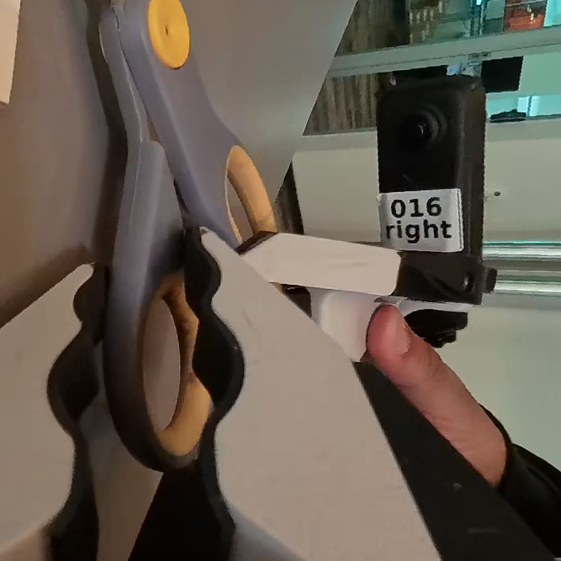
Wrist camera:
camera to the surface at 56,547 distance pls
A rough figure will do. About 6 centimetres from the camera.
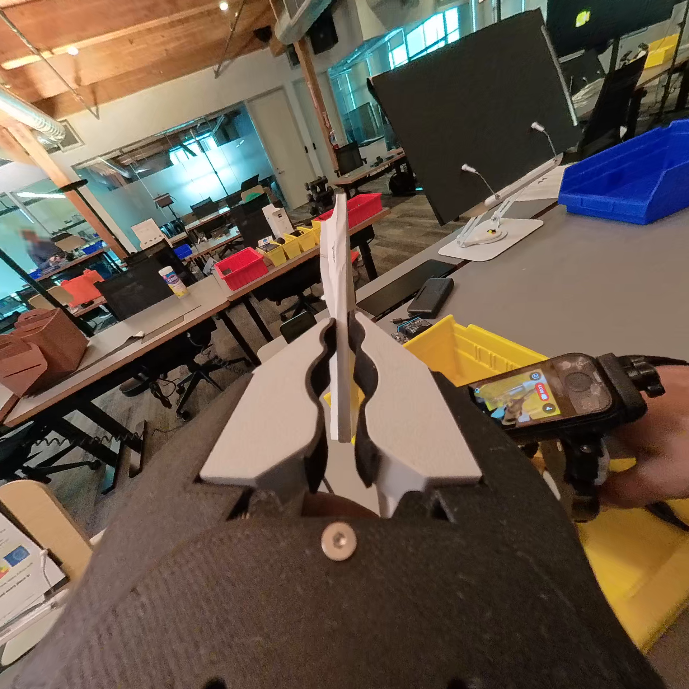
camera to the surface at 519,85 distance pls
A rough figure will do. About 61 centimetres from the camera.
